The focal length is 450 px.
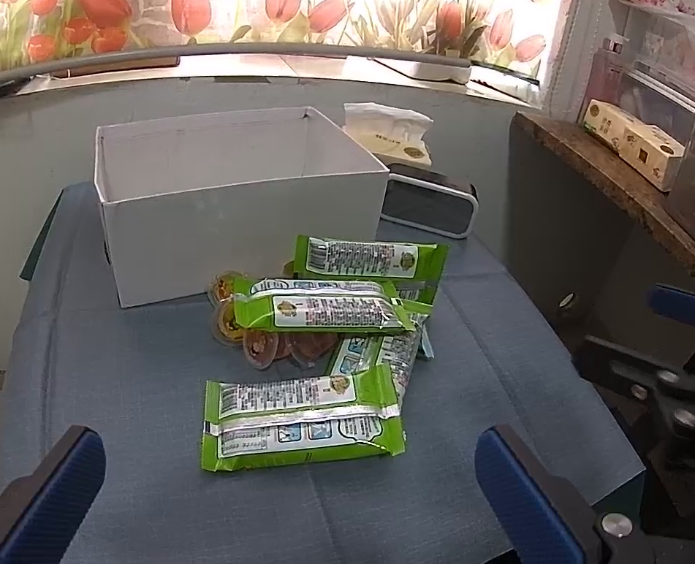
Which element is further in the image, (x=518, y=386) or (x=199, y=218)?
(x=518, y=386)

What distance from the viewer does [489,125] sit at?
0.872m

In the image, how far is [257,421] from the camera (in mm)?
319

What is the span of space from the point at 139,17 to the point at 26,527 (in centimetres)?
68.7

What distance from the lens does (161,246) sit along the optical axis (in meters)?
0.385

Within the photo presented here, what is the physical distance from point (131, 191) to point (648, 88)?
1.060 metres

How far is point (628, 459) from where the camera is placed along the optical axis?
36.8cm

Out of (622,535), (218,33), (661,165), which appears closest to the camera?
(622,535)

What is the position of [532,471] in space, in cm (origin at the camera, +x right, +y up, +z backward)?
(4.2, -4.1, -8.7)

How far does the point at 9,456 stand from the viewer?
10.20 inches

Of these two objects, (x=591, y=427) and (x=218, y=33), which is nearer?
(x=591, y=427)

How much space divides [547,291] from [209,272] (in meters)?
1.192

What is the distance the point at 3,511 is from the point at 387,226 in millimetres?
574

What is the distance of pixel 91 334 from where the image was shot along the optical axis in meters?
0.372

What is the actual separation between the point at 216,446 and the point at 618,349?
270 millimetres

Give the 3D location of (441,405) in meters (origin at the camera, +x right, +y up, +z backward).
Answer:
(0.085, -0.110, -0.387)

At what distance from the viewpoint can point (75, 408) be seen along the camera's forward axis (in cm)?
31.0

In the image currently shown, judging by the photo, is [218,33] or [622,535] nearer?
[622,535]

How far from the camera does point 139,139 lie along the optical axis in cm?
49.8

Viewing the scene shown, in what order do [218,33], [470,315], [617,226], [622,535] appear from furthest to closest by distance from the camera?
[617,226]
[218,33]
[470,315]
[622,535]

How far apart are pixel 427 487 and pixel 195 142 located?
47.9cm

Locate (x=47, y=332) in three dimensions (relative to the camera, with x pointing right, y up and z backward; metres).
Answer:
(-0.286, -0.047, -0.360)

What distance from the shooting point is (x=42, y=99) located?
0.558 m
